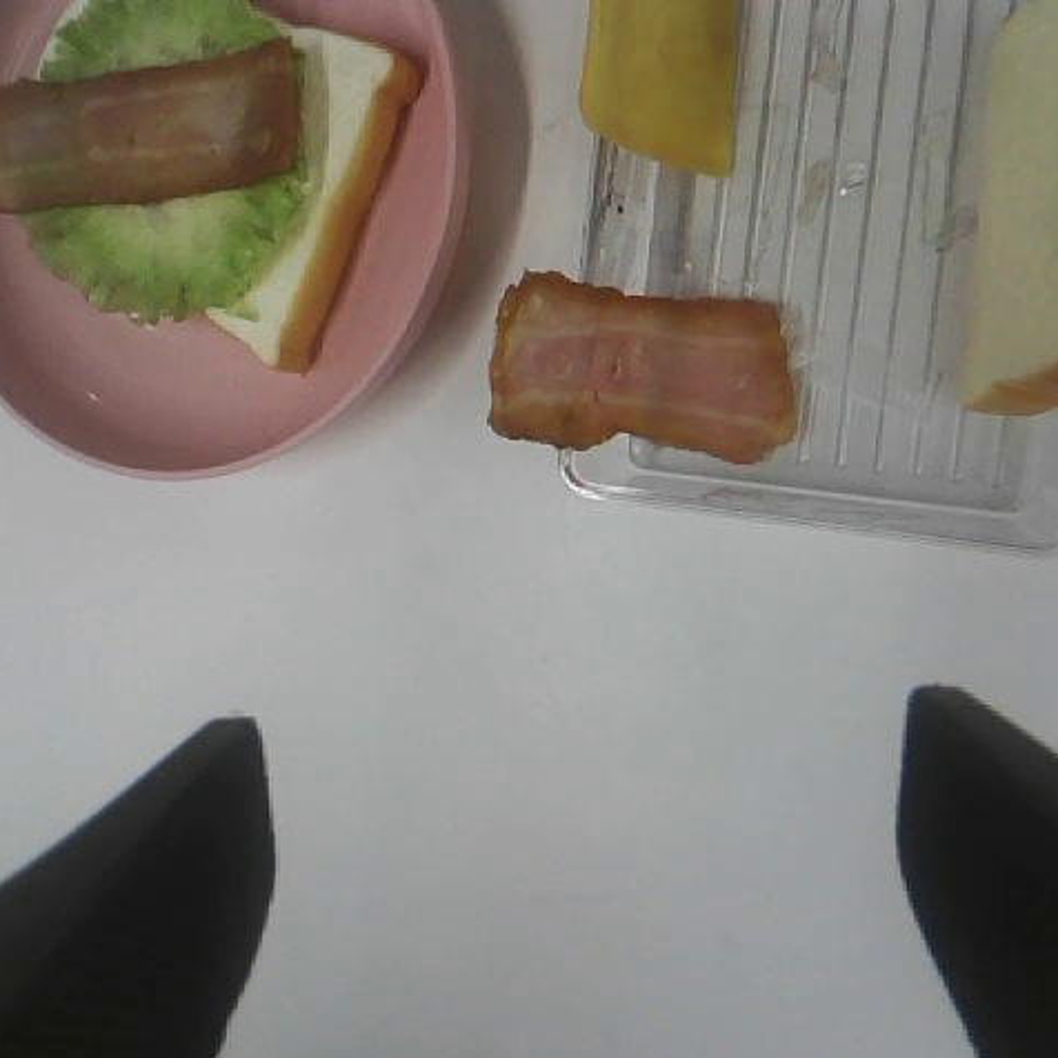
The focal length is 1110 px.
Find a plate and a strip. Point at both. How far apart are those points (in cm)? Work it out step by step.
Plate: at (161, 401), depth ≈ 39.0 cm
Strip: at (147, 134), depth ≈ 36.5 cm
Gap in the image plane ≈ 8.5 cm
Depth gap = 39.0 - 36.5 = 2.5 cm
Total distance = √(gap in the image plane² + depth gap²) = √(8.5² + 2.5²) = 8.9 cm
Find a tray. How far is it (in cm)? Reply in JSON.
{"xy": [843, 221], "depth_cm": 33.3}
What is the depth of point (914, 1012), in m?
0.33
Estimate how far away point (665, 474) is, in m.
0.35
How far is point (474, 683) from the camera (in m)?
0.37
